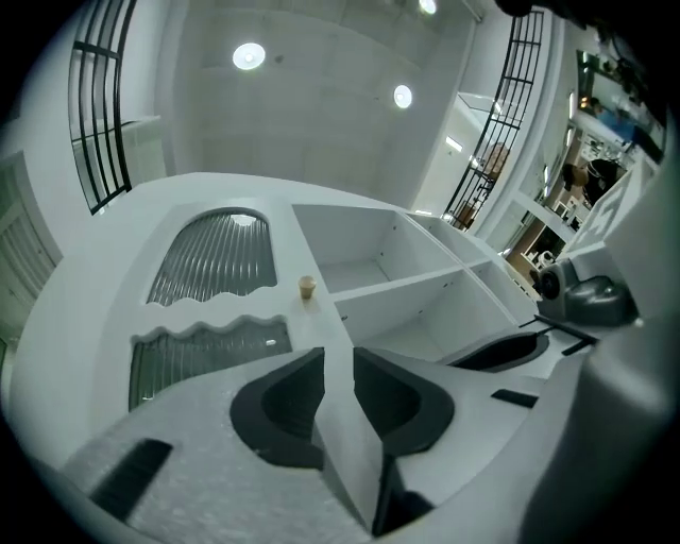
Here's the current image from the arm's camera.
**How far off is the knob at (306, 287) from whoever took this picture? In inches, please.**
6.8

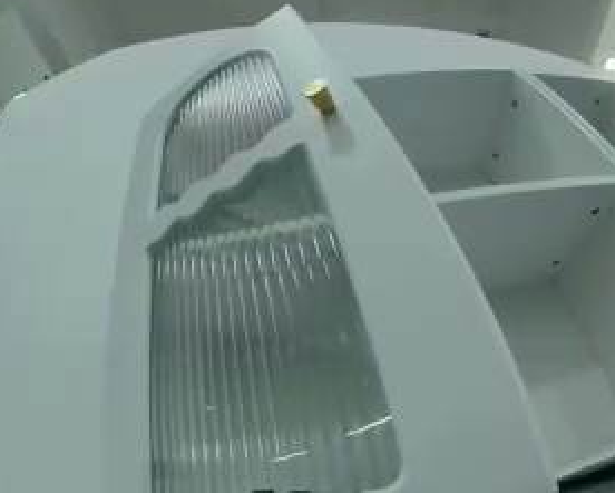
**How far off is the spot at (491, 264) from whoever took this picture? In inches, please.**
19.3

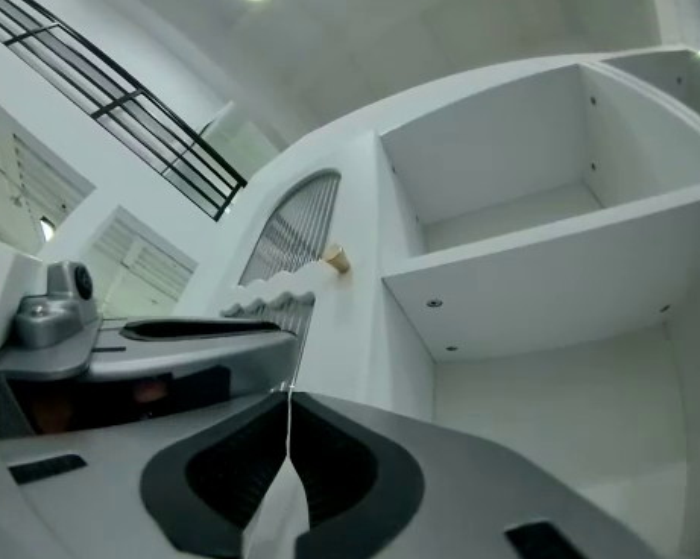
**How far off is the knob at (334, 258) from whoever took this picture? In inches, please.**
7.9

